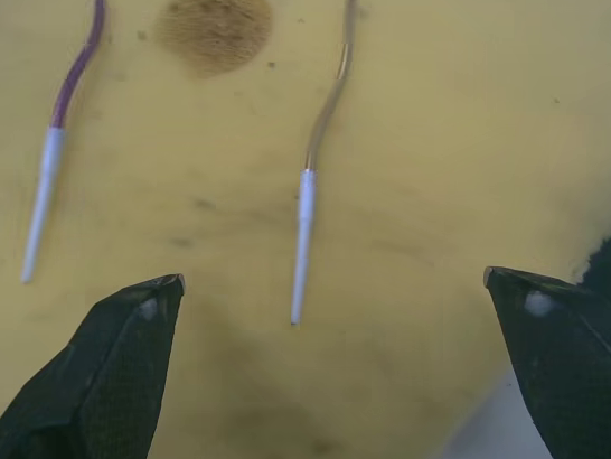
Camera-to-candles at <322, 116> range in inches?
5.4
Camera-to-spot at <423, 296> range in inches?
4.8
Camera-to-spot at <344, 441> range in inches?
4.2
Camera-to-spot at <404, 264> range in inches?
4.9
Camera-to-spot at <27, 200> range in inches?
4.7
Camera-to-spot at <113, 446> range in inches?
2.5
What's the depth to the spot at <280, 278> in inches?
4.7
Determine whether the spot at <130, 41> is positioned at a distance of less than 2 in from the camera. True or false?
False.
